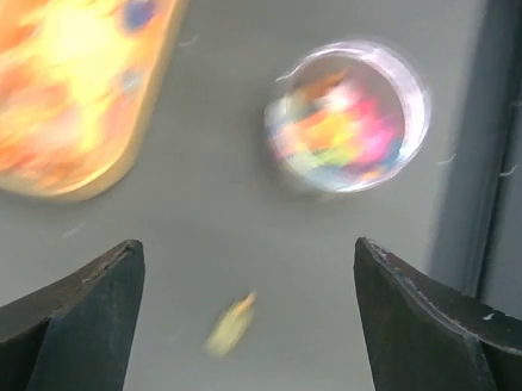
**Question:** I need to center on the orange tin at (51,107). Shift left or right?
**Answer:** Pretty sure it's left.

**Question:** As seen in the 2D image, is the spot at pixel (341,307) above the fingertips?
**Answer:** No.

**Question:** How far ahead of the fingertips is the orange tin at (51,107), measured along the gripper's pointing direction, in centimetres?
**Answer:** Still 14.3 centimetres.

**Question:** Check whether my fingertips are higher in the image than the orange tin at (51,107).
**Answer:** No.

